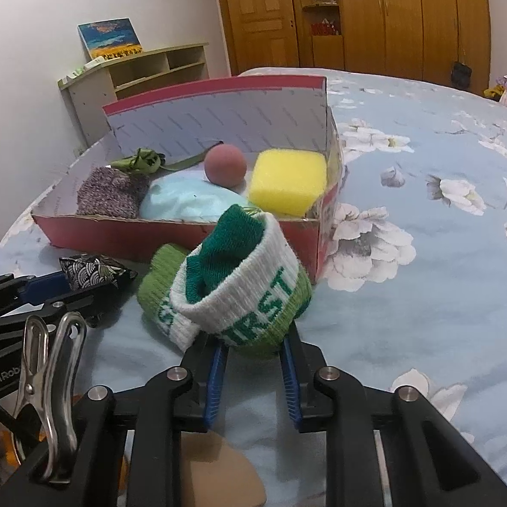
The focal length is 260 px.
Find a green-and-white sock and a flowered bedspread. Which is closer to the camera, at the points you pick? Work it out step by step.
Green-and-white sock: pixel (241, 286), depth ≈ 8.6 cm
Flowered bedspread: pixel (436, 292), depth ≈ 13.8 cm
Compare the depths: 8.6 < 13.8
Closer to the camera: green-and-white sock
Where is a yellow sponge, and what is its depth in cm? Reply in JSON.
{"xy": [287, 182], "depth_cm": 18.6}
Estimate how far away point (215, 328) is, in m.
0.092
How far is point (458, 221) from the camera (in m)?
0.171
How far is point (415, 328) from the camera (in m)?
0.127
